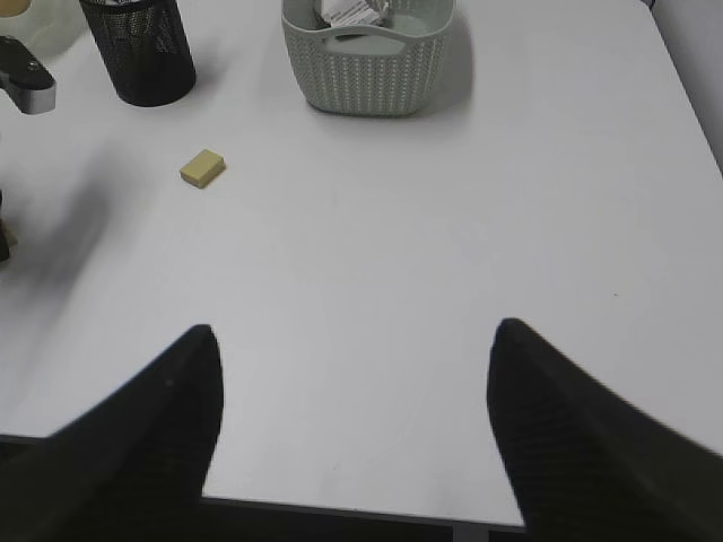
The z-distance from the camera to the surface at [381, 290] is 40 cm.
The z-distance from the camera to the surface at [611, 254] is 42 cm.
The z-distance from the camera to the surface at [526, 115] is 52 cm.
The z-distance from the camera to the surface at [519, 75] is 55 cm.
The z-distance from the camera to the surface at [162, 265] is 42 cm.
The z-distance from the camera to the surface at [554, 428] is 9 cm.
